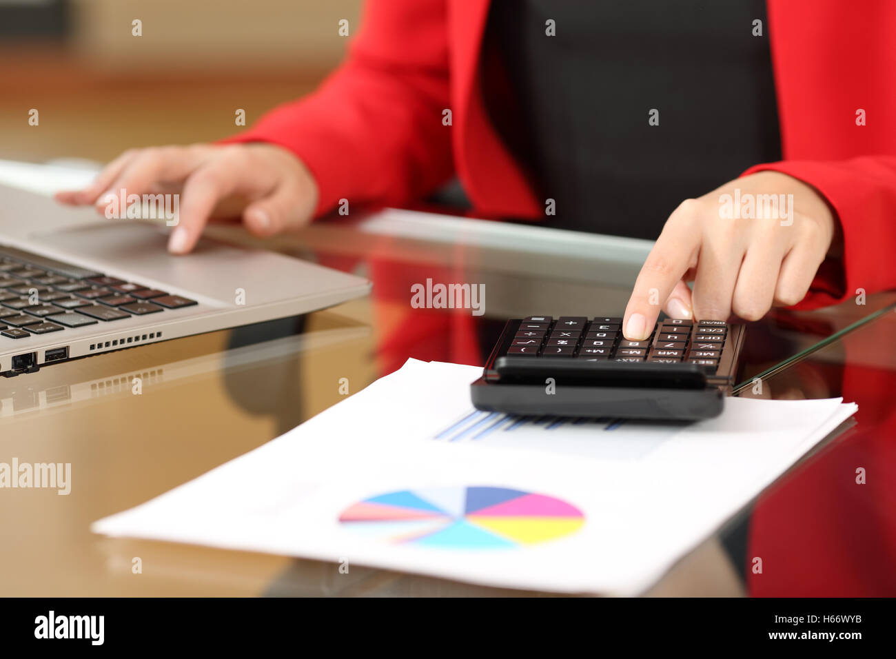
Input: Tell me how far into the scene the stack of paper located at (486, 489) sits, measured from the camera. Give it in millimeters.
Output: 660
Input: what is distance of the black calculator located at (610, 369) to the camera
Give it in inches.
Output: 28.6
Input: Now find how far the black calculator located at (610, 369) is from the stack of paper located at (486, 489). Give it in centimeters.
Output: 10.1
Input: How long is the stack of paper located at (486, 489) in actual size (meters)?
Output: 0.323
